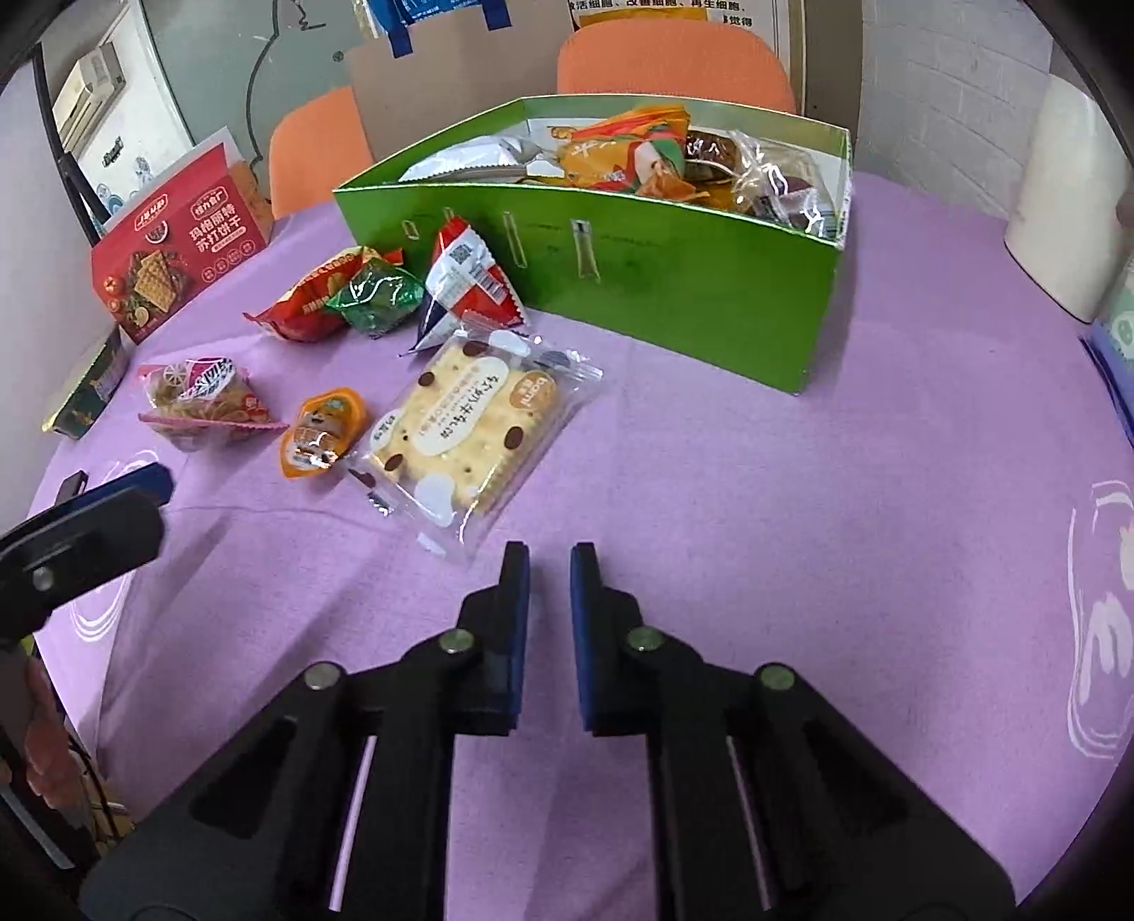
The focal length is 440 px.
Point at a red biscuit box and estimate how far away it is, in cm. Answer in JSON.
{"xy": [206, 219], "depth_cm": 31.8}
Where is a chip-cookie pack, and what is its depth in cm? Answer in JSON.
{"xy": [451, 452], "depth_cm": 14.7}
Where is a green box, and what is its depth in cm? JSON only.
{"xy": [734, 292], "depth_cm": 13.3}
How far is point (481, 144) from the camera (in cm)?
20.4
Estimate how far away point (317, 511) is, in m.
0.16
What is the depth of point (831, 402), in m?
0.15
